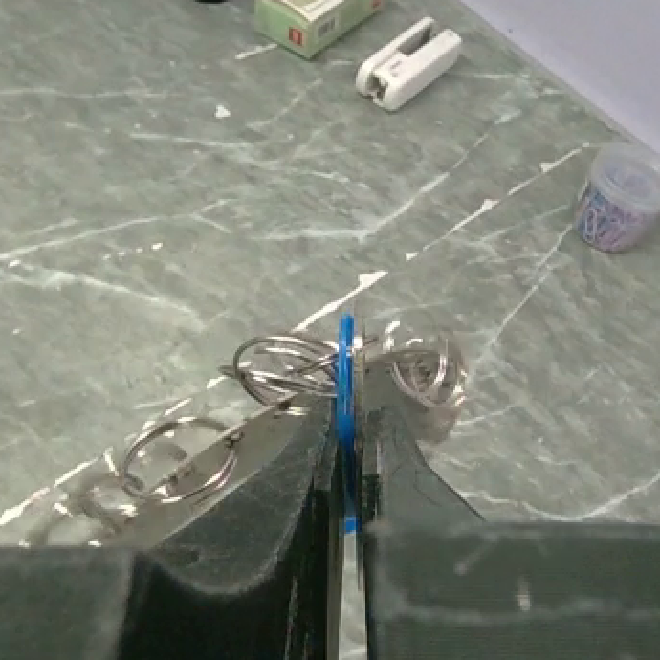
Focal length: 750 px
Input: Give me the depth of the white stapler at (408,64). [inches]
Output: 23.1 inches
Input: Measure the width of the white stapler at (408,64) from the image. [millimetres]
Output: 44 millimetres
